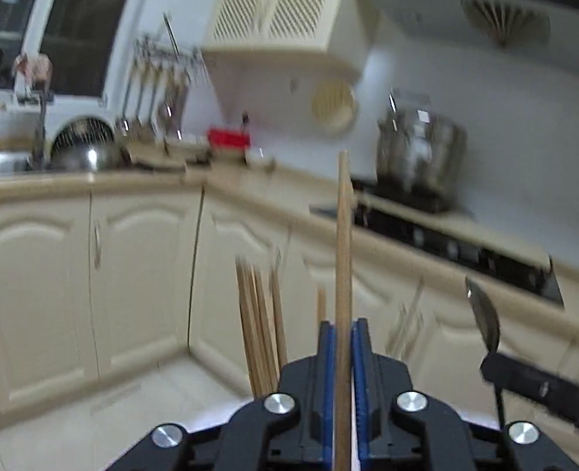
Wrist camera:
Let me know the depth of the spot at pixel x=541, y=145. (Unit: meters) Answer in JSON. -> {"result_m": 1.05}
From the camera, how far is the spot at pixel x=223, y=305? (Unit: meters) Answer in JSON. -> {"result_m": 1.28}
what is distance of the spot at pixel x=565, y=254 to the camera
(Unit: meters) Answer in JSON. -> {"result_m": 1.04}
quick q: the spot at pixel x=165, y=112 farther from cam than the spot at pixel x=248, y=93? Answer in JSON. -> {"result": false}
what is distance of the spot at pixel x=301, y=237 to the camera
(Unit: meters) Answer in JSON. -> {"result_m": 1.02}
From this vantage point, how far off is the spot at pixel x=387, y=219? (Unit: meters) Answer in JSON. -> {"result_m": 1.07}
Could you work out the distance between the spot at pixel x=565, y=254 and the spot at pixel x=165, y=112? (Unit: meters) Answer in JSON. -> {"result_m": 1.83}
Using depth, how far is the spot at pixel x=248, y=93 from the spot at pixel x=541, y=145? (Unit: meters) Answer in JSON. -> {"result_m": 1.46}
